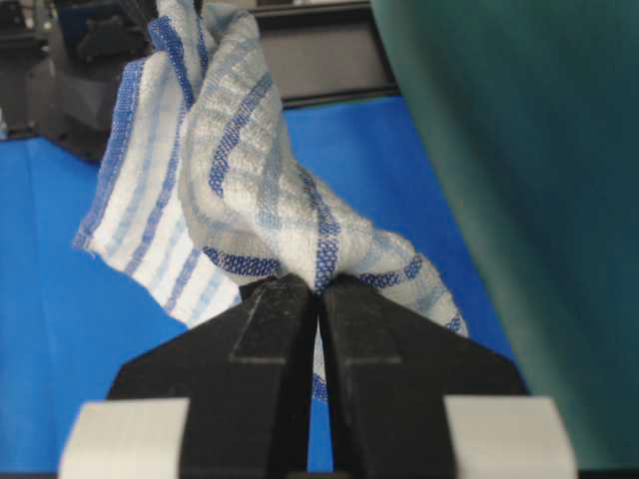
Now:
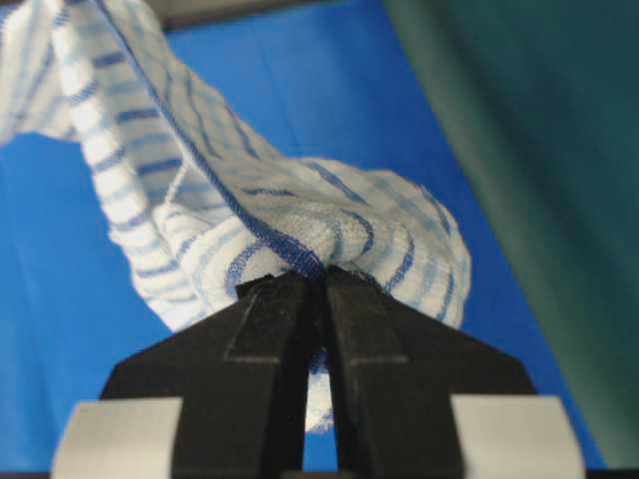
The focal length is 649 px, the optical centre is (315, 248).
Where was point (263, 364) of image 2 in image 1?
on the gripper
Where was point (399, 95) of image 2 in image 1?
[419, 190]
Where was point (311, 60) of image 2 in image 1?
[338, 152]
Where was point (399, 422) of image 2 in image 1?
on the gripper
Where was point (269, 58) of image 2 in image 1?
[299, 148]
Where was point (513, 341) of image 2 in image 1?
hidden
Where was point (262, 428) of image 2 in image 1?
on the gripper
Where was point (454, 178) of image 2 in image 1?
[468, 271]
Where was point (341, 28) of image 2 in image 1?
[368, 125]
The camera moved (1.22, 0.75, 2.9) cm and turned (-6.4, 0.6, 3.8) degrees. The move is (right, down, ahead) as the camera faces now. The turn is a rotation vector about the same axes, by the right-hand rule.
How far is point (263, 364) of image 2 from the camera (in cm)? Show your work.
In image 1: it moves with the camera, so can't triangulate
Depth by eye ≈ 8.8 cm
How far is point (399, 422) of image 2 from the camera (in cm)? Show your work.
In image 1: it moves with the camera, so can't triangulate
Depth by eye ≈ 7.7 cm
